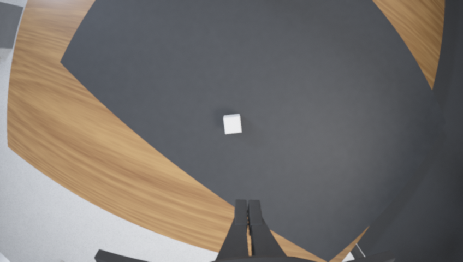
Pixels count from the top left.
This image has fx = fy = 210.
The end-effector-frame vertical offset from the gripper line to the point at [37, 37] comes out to 16.1 cm up.
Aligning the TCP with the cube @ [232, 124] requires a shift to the left.
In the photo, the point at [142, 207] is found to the left of the gripper.
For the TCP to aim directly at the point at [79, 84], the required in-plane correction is 25.4 cm to the left and 5.9 cm up.
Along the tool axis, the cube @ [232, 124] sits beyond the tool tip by 15.2 cm.
